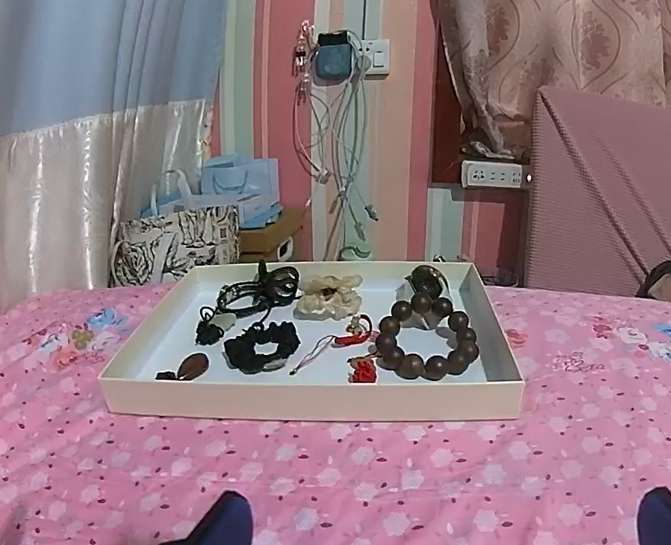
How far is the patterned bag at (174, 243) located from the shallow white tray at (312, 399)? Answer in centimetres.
Roughly 57.5 centimetres.
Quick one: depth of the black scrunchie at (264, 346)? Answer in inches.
Maybe 16.7 inches.
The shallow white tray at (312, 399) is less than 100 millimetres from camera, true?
no
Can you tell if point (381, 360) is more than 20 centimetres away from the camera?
yes
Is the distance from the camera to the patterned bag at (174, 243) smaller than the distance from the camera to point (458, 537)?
no
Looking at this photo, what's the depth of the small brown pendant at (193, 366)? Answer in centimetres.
Roughly 39.1 centimetres.
